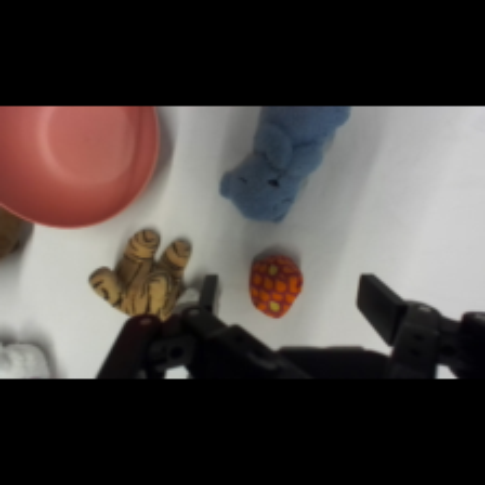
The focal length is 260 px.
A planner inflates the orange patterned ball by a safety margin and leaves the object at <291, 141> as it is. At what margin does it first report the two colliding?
4.0 centimetres
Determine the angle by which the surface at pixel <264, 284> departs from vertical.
54°
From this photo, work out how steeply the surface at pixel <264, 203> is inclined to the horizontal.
31°
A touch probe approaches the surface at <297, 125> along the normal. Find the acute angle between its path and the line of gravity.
4°
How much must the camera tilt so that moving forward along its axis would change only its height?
13°
